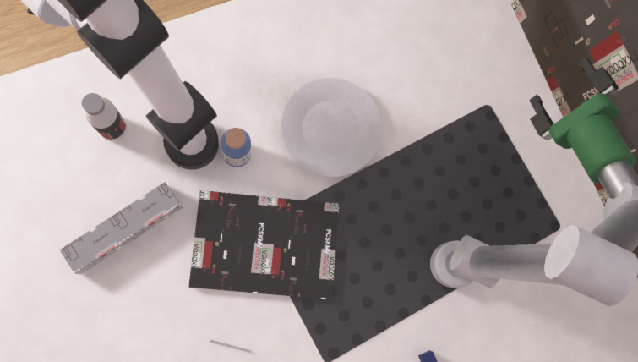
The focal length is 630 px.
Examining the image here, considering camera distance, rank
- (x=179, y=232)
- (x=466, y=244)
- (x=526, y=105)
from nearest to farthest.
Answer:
(x=466, y=244), (x=179, y=232), (x=526, y=105)

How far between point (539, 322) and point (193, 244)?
59.4 cm

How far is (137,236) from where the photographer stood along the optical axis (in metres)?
1.01

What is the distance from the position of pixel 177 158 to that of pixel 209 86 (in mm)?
146

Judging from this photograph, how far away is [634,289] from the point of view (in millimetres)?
1099

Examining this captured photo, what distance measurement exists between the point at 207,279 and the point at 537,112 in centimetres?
58.0

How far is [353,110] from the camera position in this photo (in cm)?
109.3

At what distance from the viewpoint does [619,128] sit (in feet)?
4.19

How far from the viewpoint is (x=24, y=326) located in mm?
980

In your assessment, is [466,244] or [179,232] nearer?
[466,244]

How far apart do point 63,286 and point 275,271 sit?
1.110ft

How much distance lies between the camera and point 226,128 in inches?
42.08

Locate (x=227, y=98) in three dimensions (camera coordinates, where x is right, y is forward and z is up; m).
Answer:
(-0.157, 1.078, 0.141)

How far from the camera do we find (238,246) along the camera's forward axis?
1.02m

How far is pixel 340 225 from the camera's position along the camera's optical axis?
106.1cm

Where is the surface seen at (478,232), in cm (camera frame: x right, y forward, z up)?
(27.4, 108.5, -8.8)

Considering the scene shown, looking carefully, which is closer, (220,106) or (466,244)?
(466,244)
